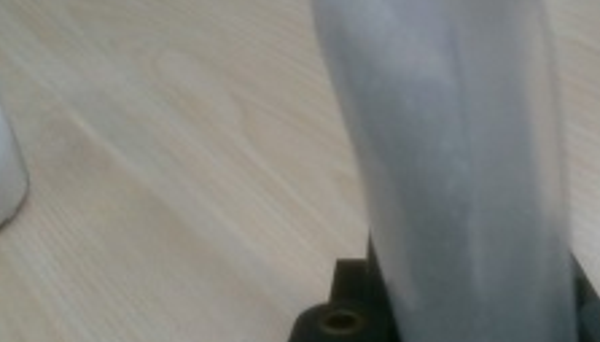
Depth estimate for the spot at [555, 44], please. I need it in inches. 13.8 inches
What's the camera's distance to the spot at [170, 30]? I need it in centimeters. 38.0 centimeters
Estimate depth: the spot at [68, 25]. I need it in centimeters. 38.6 centimeters
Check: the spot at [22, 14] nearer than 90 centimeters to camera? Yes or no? yes
